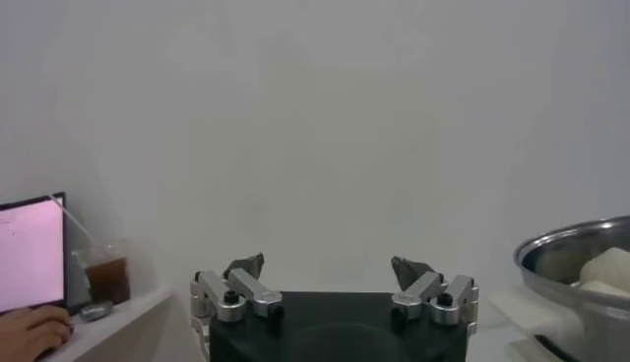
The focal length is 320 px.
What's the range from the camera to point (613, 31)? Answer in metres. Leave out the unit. 0.592
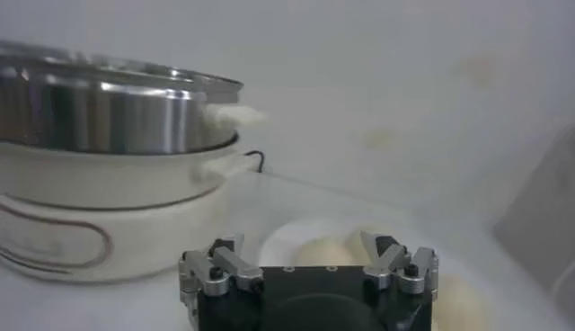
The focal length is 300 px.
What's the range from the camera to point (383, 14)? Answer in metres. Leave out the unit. 0.596
